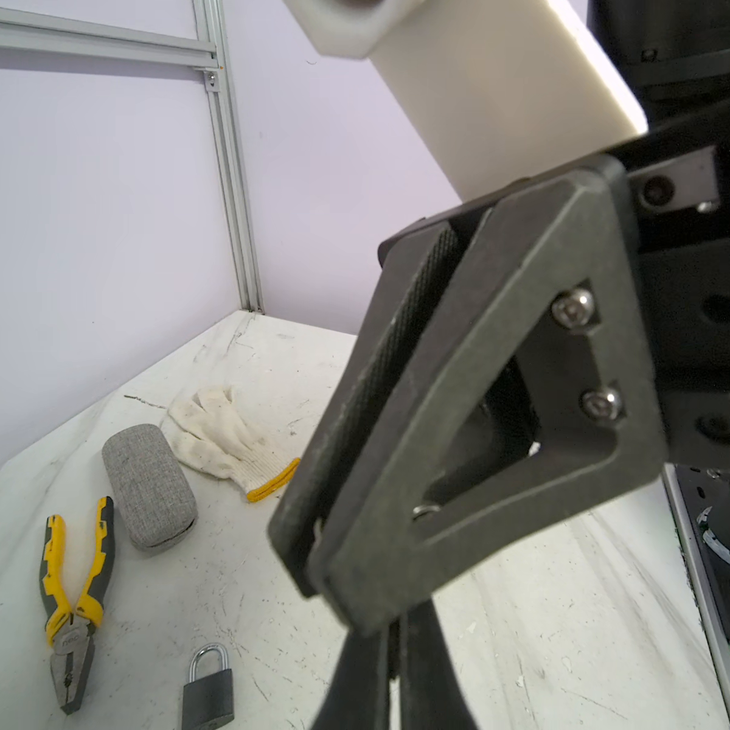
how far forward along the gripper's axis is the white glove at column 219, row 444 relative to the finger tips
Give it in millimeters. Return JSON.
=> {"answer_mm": 327}
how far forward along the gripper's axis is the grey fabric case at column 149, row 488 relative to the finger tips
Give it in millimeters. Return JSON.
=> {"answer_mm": 240}
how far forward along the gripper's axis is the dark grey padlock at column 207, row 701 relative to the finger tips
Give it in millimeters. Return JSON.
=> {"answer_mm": 92}
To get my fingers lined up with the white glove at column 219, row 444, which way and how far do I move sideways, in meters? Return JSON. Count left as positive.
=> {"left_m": 0.202}
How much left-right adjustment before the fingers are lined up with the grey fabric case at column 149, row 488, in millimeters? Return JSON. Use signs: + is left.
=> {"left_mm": 231}
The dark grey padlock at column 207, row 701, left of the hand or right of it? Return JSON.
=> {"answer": "left"}
